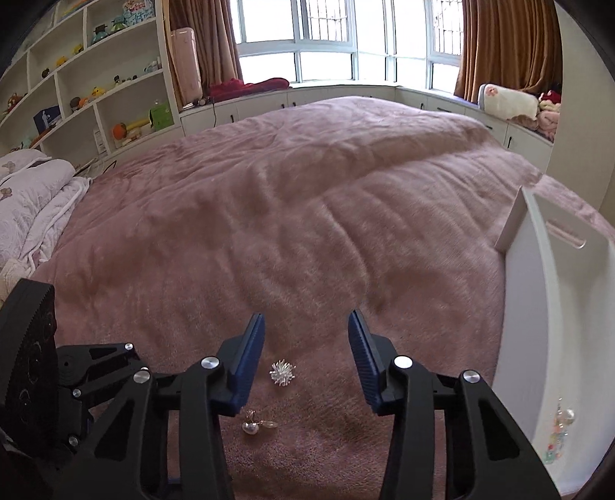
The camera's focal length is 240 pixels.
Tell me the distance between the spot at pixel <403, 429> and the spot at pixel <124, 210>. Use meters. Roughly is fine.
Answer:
0.51 meters
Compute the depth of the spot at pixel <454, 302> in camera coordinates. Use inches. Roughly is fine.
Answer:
8 inches
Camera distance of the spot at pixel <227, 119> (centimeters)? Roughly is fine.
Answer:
124 centimeters
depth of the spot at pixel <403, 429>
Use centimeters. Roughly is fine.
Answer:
5 centimeters
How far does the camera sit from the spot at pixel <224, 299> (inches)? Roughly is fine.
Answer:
8 inches
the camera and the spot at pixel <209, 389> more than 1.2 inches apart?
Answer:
yes
